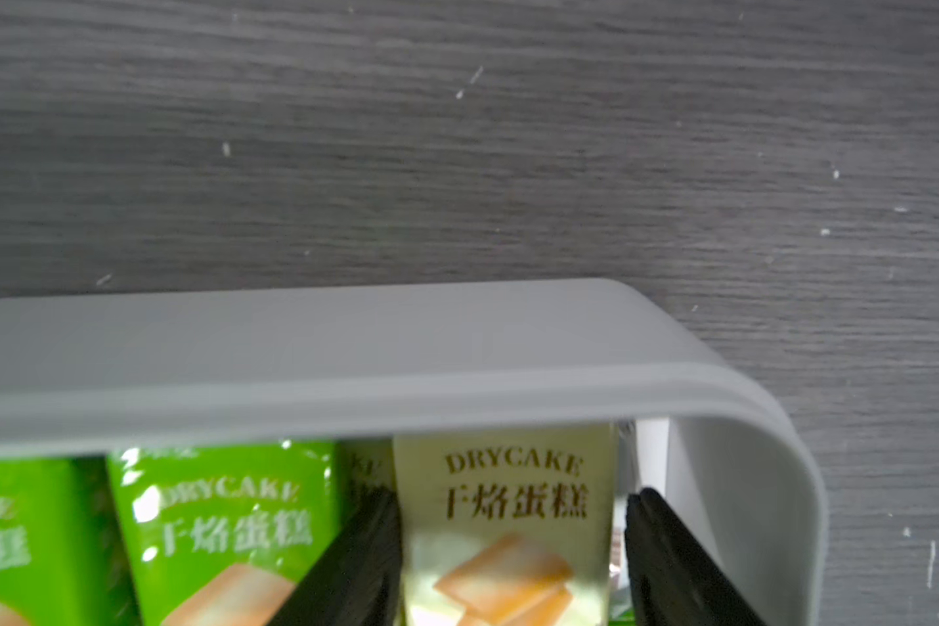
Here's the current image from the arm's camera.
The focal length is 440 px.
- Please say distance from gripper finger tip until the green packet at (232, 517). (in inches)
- The gap between the jaw tips and the green packet at (232, 517) is about 2.3 in.
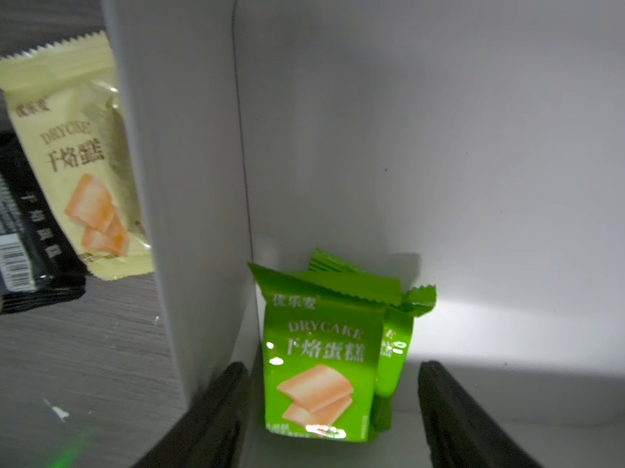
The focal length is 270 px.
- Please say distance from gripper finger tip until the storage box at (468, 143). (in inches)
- The gap between the jaw tips and the storage box at (468, 143) is about 3.8 in.
